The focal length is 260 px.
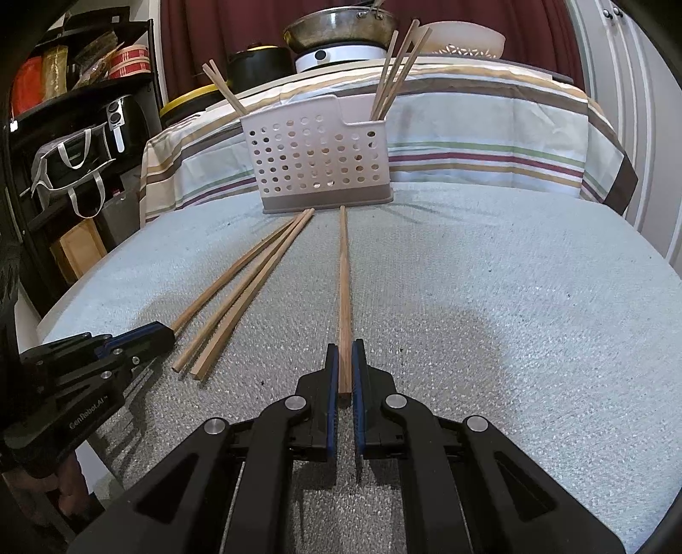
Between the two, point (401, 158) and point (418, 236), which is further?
point (401, 158)

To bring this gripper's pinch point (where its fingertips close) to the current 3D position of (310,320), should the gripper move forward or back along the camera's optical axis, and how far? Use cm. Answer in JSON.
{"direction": "forward", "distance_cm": 3.5}

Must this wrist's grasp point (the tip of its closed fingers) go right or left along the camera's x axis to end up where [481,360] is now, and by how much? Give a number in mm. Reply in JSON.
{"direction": "right", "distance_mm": 71}

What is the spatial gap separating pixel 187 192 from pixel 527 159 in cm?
83.0

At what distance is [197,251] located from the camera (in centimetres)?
28.9

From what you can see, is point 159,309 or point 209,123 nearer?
point 159,309

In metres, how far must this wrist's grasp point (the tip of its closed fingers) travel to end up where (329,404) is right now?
0.048

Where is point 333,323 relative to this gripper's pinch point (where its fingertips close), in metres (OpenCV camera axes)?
(-0.007, -0.014, 0.031)

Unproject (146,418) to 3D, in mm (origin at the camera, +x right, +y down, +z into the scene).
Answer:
(-122, 81, 112)

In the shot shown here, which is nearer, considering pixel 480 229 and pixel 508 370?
pixel 508 370

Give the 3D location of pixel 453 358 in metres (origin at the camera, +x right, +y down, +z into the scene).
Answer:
(0.057, 0.037, 0.125)

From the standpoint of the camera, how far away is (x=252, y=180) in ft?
1.853

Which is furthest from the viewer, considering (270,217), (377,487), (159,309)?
(270,217)

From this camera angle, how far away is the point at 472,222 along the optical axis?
24.4 cm

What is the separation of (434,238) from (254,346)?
17.6cm

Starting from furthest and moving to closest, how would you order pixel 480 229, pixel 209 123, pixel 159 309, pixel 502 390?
pixel 209 123, pixel 480 229, pixel 159 309, pixel 502 390

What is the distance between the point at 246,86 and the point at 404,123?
528mm

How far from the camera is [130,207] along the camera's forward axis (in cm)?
71.3

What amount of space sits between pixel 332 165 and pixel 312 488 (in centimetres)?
31.7

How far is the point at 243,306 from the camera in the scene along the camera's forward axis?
0.600ft

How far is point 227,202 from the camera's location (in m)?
0.445

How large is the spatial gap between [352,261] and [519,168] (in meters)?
0.420

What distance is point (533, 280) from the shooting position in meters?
0.160

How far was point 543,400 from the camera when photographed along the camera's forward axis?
0.091m

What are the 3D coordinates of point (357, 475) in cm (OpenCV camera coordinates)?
(0.6, 7.7, 8.7)

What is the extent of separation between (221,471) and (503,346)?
14.2 centimetres

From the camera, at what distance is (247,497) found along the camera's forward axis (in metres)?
0.042
